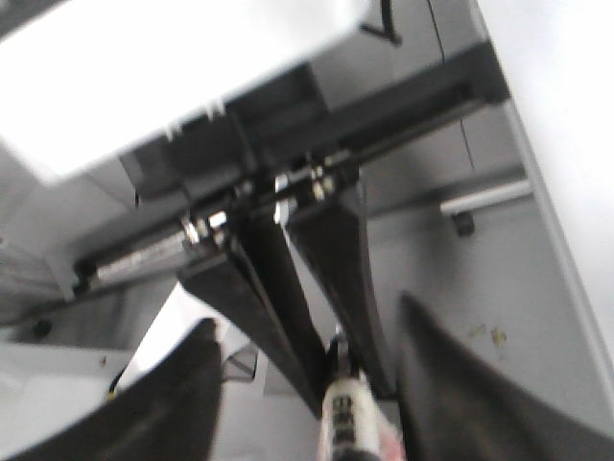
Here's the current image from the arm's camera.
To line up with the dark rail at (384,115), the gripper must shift right.
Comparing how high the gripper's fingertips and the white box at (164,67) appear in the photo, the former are lower.
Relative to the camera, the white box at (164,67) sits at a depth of 10.5 cm.
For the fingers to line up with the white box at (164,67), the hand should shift 3.4 cm left.
